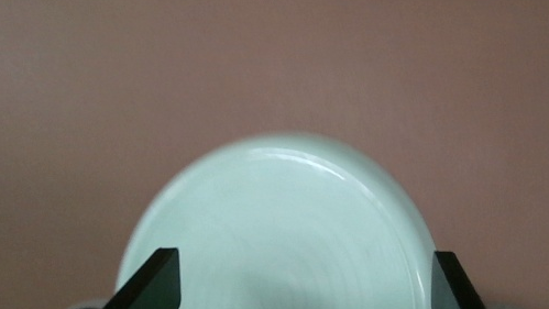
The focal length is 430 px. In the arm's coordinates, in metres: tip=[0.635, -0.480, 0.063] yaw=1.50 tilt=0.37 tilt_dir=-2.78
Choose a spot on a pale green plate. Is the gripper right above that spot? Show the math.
Pale green plate: at (306, 247)
Spot straight below the gripper: (329, 246)
Gap right in the image ≈ -0.012 m
Gap up in the image ≈ -0.001 m
Image right, in the arm's axes = (cos(yaw), sin(yaw)) = (cos(1.50), sin(1.50)) = (0.071, 0.997)
Image up, in the arm's axes = (-sin(yaw), cos(yaw)) = (-0.997, 0.071)
Move = gap right · image right + gap up · image up = -0.012 · (0.071, 0.997) + (-0.001) · (-0.997, 0.071) = (0.000, -0.012) m
New position = tip + move = (0.635, -0.480) + (0.000, -0.012) = (0.635, -0.492) m
Length of the move = √(0.000² + (-0.012)²) = 0.012 m
Lined up (within 0.02 m)? 0.012 < 0.02, so yes
